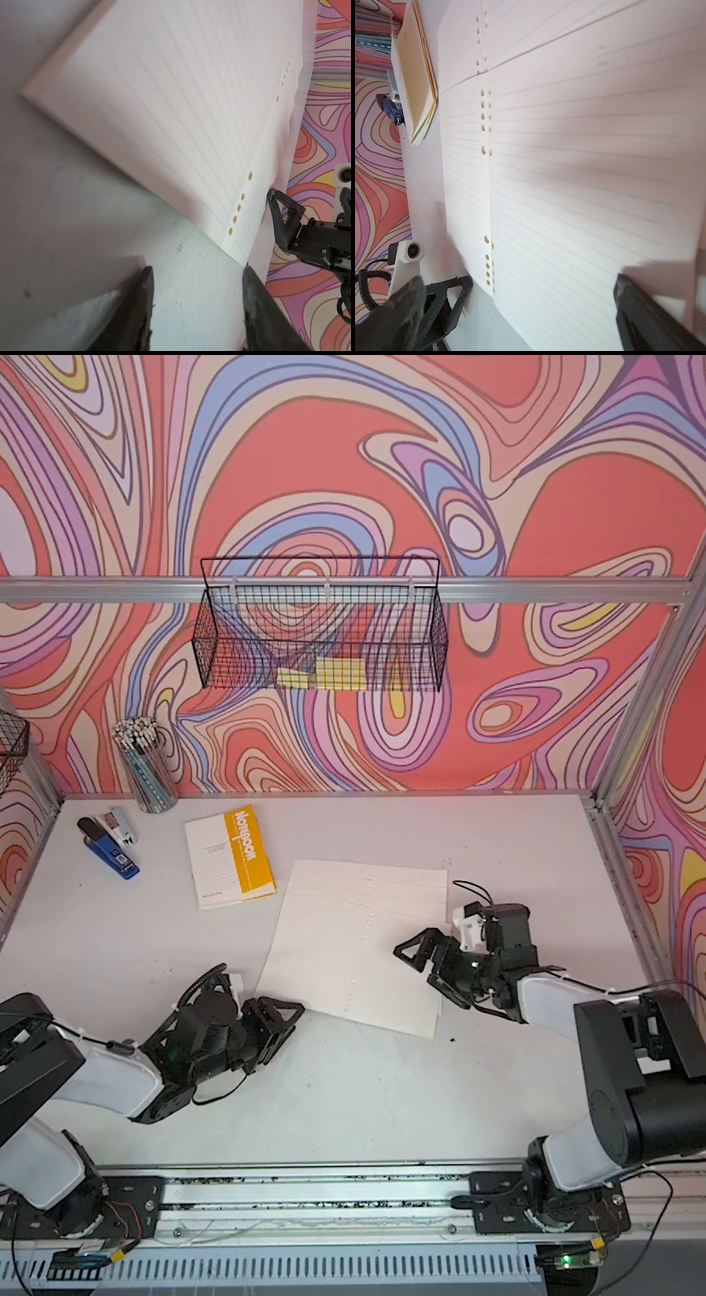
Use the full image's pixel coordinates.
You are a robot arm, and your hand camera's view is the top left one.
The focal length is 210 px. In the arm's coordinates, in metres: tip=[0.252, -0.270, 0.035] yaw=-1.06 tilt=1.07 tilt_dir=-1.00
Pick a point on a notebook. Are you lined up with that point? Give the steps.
Notebook: at (170, 103)
Spot straight below the gripper: (161, 260)
Error right in the picture: about 0.007 m
Error up in the picture: about 0.070 m
Picture right, in the arm's axes = (cos(yaw), sin(yaw)) = (cos(-1.06), sin(-1.06)) = (0.489, -0.872)
Picture up, in the arm's axes = (-sin(yaw), cos(yaw)) = (0.872, 0.489)
Move = error right * picture right + error up * picture up = 0.007 * (0.489, -0.872) + 0.070 * (0.872, 0.489) = (0.064, 0.028) m
Goal = tip + move = (0.252, -0.270) + (0.064, 0.028) = (0.316, -0.242) m
Distance to move = sqrt(0.064^2 + 0.028^2) = 0.070 m
Lined up (within 0.02 m)? 0.070 >= 0.02, so no
